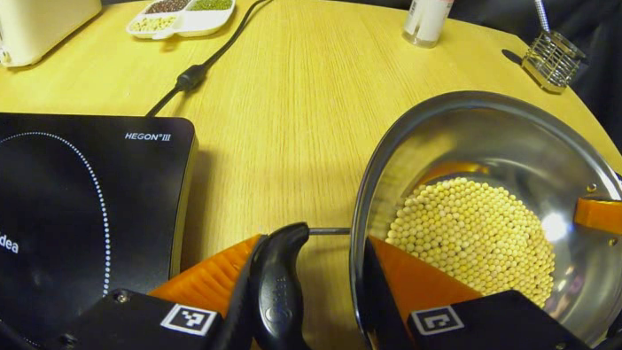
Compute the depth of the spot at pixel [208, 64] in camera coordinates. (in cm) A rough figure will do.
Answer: 27 centimeters.
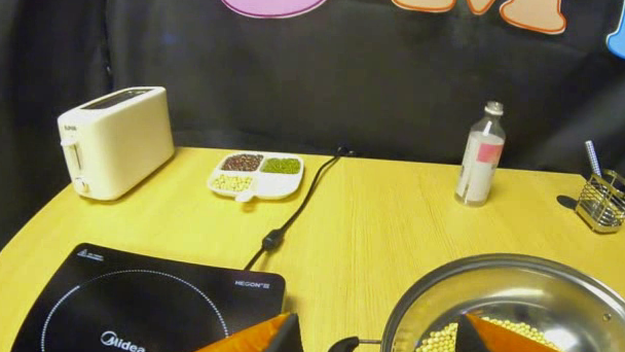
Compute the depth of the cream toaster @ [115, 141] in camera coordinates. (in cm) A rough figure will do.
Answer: 46 centimeters.
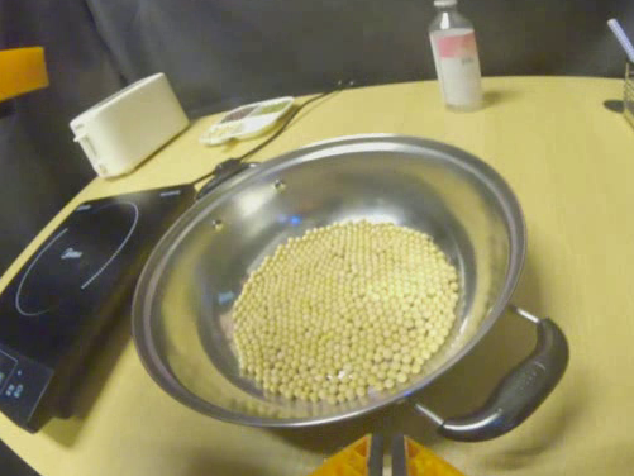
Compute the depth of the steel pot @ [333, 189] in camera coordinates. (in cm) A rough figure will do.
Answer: 38 centimeters.
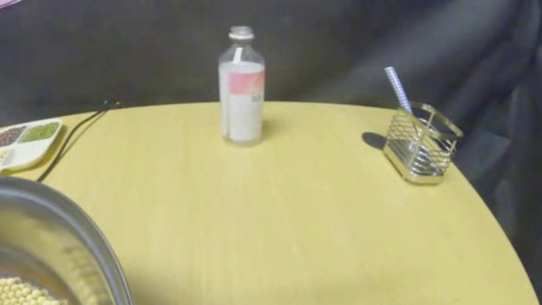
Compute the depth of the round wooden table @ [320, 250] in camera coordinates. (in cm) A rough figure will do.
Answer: 33 centimeters.
